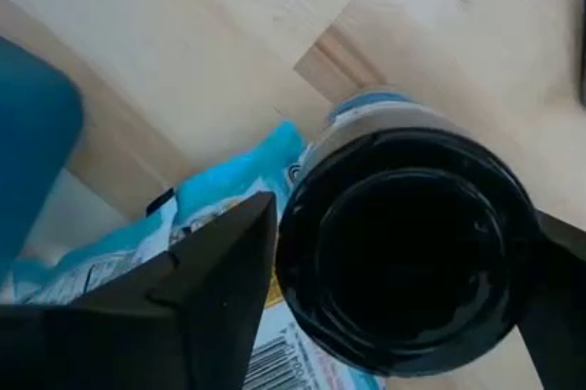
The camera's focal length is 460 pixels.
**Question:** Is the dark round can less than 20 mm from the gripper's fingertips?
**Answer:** No

